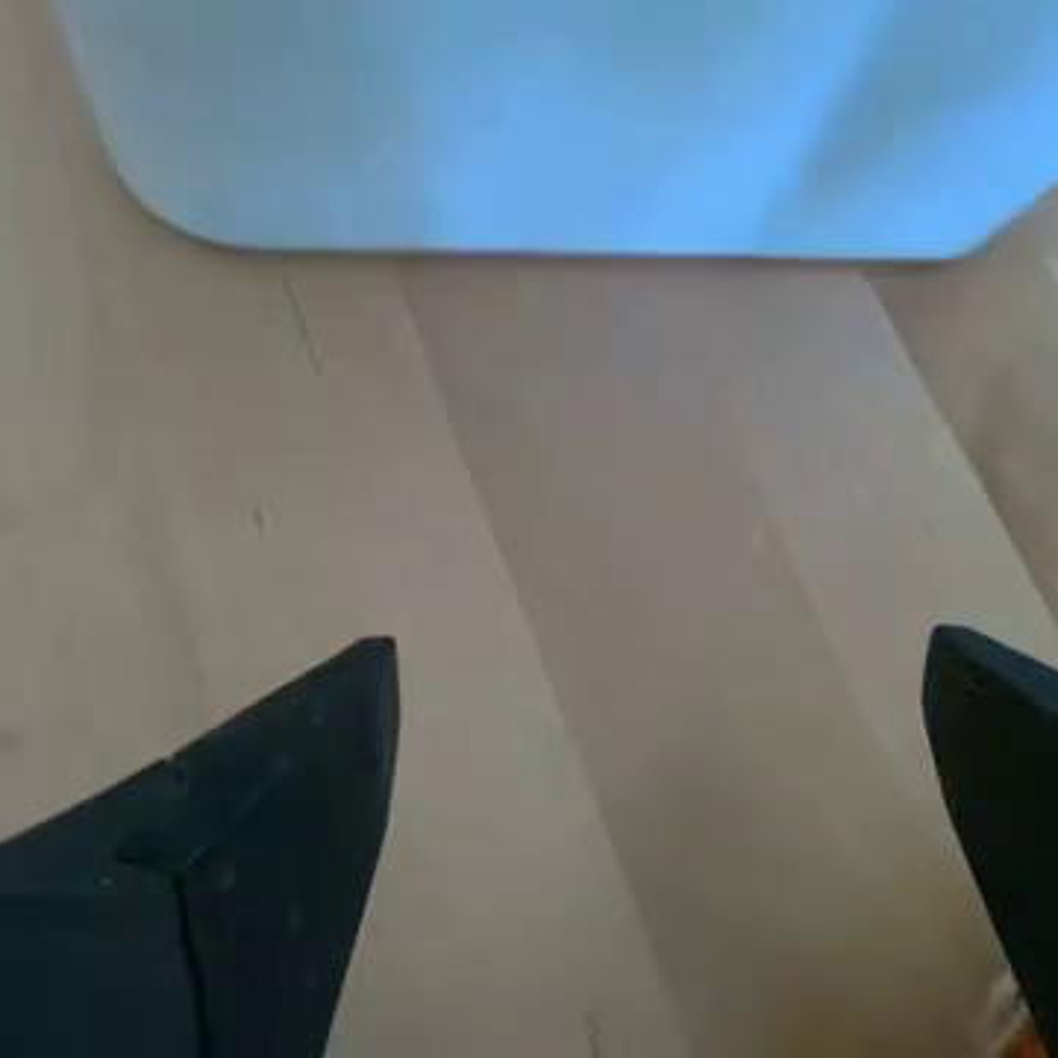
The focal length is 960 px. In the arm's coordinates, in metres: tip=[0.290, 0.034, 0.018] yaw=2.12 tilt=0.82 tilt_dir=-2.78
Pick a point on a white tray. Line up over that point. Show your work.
White tray: at (656, 119)
Where the gripper would land: (588, 753)
Gap right in the picture ≈ 0.001 m
Gap up in the picture ≈ 0.085 m
Picture right, in the arm's axes = (cos(yaw), sin(yaw)) = (cos(2.12), sin(2.12)) = (-0.522, 0.853)
Picture up, in the arm's axes = (-sin(yaw), cos(yaw)) = (-0.853, -0.522)
Move = gap right * picture right + gap up * picture up = 0.001 * (-0.522, 0.853) + 0.085 * (-0.853, -0.522) = (-0.073, -0.044) m
Target = tip + move = (0.290, 0.034) + (-0.073, -0.044) = (0.217, -0.010) m
Distance to move = sqrt((-0.073)^2 + (-0.044)^2) = 0.085 m
Already lined up (within 0.02 m)? 0.085 >= 0.02, so no
